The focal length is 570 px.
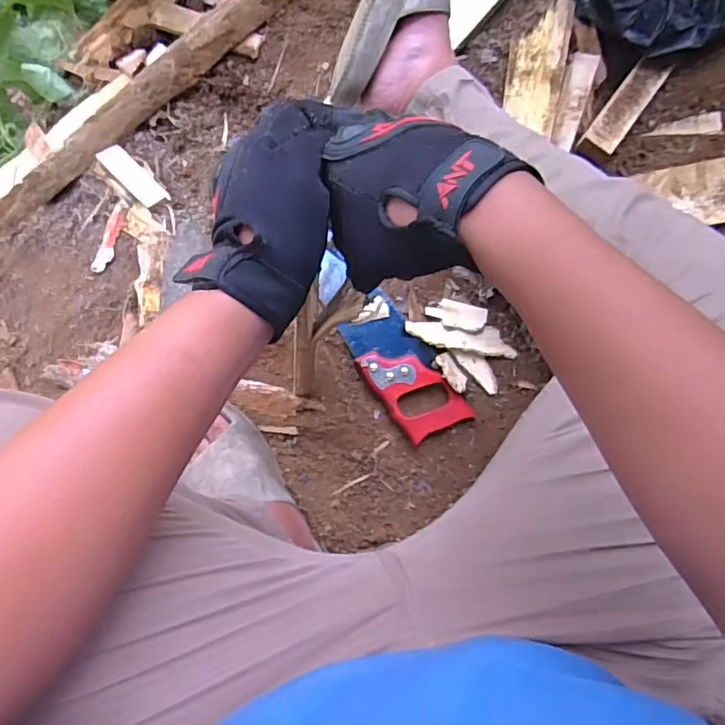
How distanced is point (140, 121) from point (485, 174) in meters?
0.718

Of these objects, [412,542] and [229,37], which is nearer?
[412,542]

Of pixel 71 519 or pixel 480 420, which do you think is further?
pixel 480 420

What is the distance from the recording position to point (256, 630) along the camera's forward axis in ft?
1.162

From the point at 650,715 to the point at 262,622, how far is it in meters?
0.219

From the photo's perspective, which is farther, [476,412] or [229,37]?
[229,37]

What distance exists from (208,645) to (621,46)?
32.90 inches

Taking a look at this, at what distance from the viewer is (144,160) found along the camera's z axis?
0.821 metres

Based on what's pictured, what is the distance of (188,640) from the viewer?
1.098ft

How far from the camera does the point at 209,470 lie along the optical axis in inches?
25.92

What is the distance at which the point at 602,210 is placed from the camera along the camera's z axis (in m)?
0.579

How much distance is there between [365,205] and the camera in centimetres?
30.2

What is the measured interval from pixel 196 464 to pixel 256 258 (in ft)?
1.410

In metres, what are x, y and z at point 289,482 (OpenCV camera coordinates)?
(-0.090, 0.147, 0.692)

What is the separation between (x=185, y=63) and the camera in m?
0.804

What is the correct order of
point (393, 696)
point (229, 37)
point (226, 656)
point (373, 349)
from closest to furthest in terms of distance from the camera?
point (393, 696) < point (226, 656) < point (373, 349) < point (229, 37)

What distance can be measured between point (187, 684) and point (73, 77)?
0.948m

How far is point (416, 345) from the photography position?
0.721 meters

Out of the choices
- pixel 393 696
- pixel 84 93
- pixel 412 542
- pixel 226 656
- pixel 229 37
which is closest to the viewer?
pixel 393 696

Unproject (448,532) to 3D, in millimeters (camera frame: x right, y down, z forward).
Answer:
(67, 132, 440)

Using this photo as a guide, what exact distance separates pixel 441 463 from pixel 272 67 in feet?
2.012

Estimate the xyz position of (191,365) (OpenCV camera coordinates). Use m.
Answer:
(-0.087, 0.001, 0.289)

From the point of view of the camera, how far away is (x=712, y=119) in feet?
2.428
